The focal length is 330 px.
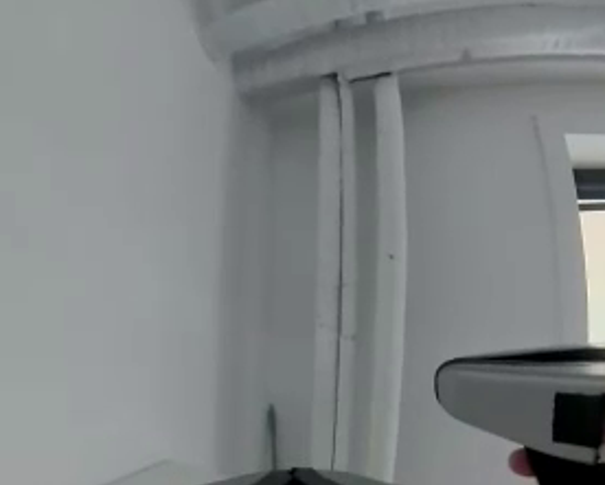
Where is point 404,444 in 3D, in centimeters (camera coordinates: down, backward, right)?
(67.1, -96.3, 35.7)

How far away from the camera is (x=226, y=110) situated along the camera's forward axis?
1122mm

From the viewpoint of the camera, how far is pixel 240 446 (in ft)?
3.197

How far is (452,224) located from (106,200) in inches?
40.66

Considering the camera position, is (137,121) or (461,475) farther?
(461,475)

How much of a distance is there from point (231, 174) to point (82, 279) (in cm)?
65.6

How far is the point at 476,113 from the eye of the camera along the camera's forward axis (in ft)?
3.818

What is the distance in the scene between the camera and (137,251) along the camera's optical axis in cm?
70.2

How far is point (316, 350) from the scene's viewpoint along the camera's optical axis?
96.1cm

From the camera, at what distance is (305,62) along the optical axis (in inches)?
43.49

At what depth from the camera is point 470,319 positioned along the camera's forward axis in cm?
100.4

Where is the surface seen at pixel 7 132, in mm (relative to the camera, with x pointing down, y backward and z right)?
(-207, -441, -488)

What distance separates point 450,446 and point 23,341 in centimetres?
119.9

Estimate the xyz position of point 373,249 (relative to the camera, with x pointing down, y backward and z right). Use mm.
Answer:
(18, -1024, 222)

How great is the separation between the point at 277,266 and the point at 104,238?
0.745 meters

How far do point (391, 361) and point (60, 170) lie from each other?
3.001ft

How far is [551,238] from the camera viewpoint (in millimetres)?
973

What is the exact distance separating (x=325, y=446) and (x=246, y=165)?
3.282 feet

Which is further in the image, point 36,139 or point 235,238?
point 235,238

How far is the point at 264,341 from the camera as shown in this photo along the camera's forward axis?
1217 millimetres

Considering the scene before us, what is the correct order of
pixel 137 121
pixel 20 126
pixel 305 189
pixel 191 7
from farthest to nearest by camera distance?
1. pixel 305 189
2. pixel 191 7
3. pixel 137 121
4. pixel 20 126

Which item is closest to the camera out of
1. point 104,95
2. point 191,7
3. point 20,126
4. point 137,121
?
point 20,126

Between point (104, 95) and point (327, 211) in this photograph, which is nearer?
point (104, 95)
